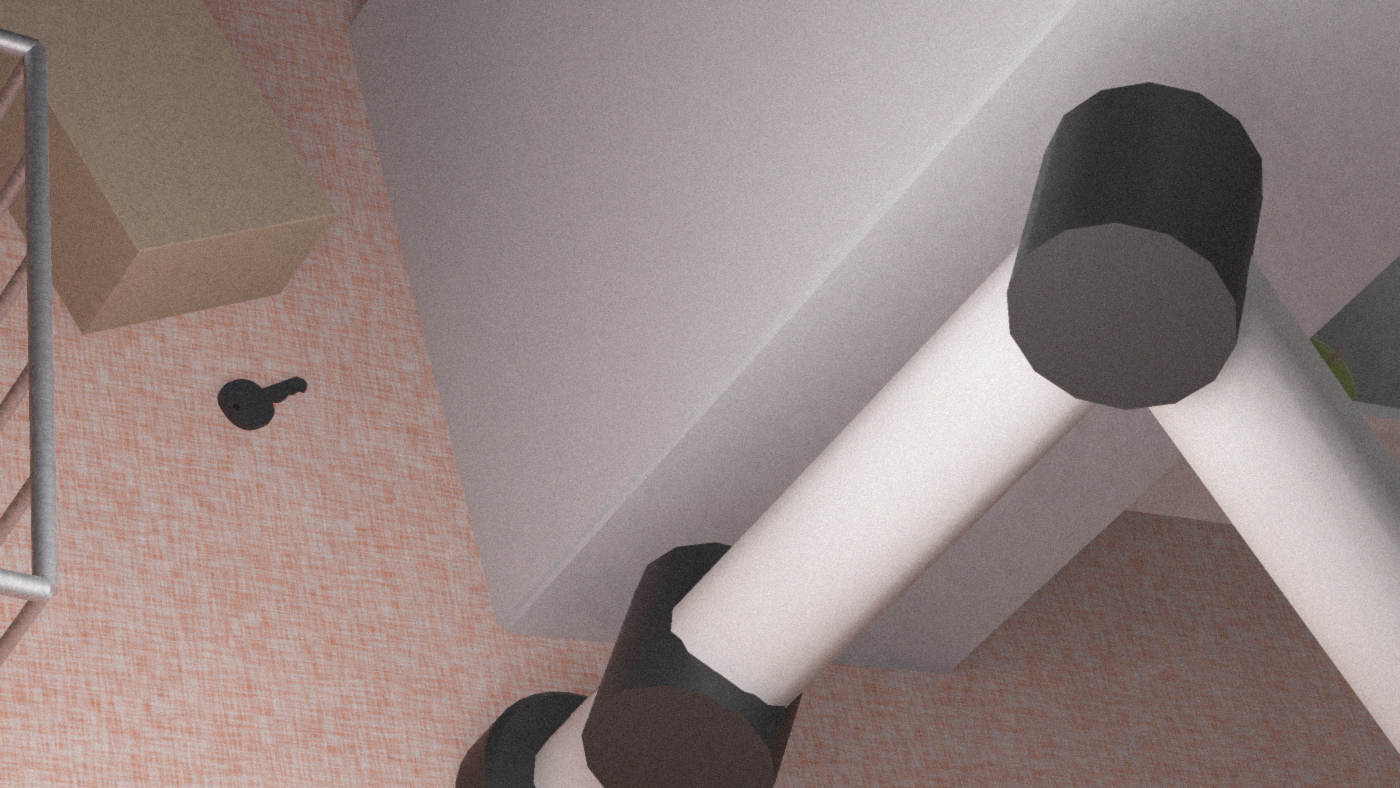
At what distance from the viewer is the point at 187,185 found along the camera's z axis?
1.501 meters

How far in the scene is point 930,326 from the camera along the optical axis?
1.406 meters

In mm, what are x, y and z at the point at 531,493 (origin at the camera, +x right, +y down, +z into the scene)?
(-78, 46, 1521)

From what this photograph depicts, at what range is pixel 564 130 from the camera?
1.535 metres

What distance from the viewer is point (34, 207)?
4.080 ft

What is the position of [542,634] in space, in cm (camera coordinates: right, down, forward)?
(-7.4, 11.3, 154.1)

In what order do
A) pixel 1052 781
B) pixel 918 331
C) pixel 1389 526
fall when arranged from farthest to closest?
pixel 1052 781
pixel 918 331
pixel 1389 526

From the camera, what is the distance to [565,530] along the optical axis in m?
1.492

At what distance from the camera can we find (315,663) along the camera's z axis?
4.785ft

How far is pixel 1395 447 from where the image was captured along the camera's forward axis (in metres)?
1.628

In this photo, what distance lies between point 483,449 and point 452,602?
80 millimetres

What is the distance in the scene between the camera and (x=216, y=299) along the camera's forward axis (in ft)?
5.081

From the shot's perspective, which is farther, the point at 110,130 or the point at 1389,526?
the point at 110,130

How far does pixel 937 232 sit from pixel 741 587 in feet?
0.549

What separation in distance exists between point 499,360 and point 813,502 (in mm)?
306

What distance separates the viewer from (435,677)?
4.893 ft

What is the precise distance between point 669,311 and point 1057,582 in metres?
0.412

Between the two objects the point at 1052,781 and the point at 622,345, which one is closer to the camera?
the point at 622,345

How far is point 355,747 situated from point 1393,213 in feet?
1.672

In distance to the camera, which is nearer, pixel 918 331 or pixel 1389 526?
pixel 1389 526

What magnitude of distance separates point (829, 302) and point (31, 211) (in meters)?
0.335

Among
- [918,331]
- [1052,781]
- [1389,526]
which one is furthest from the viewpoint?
[1052,781]

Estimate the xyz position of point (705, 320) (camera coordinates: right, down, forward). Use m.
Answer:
(0.002, -0.032, 1.420)
